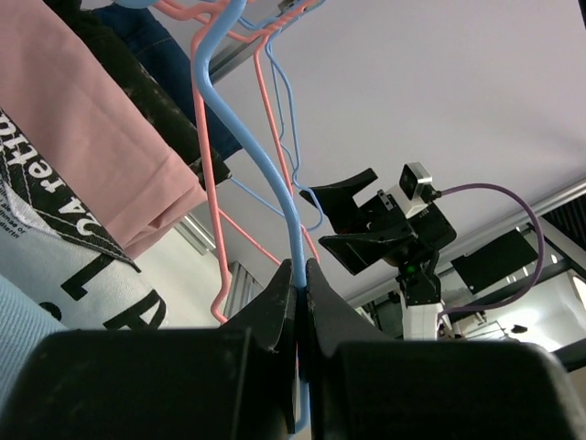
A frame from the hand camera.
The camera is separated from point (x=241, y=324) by 8.1 cm.
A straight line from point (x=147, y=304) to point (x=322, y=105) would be 62.1 cm long.
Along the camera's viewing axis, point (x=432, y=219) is 54.5 cm out.
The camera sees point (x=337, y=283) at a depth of 100.9 cm.
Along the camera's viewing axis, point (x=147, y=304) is 20.9 cm out.
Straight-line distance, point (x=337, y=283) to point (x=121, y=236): 78.1 cm.
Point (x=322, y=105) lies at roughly 74.2 cm from the camera.
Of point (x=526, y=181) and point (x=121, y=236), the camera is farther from point (x=526, y=181).
